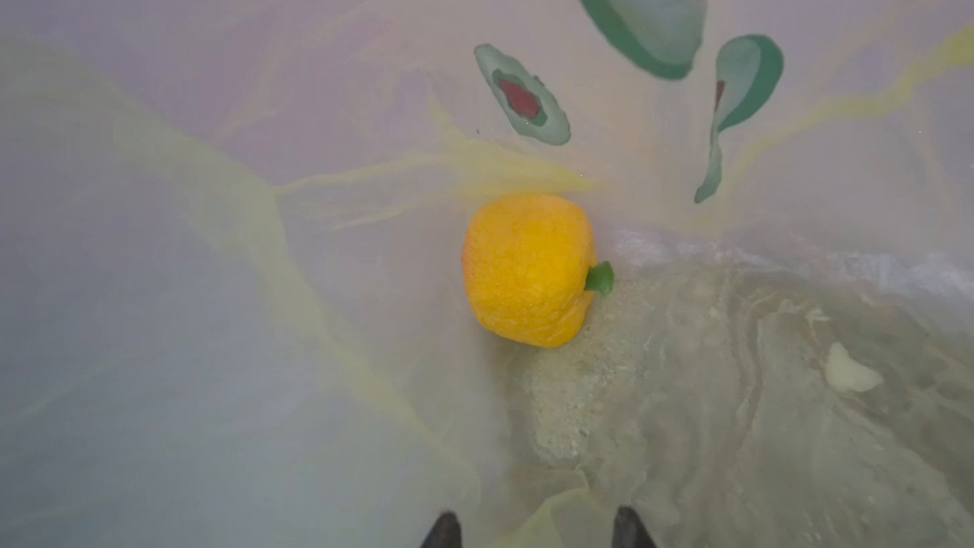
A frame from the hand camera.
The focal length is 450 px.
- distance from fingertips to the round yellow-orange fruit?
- 10.8 cm
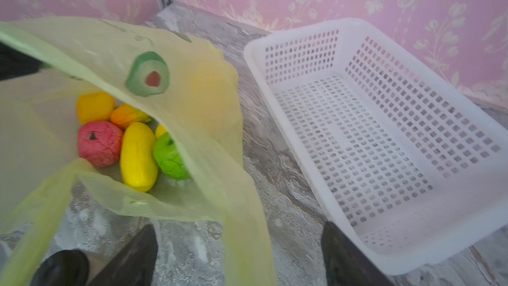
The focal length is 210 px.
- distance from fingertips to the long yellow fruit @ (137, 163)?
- 26.7 cm
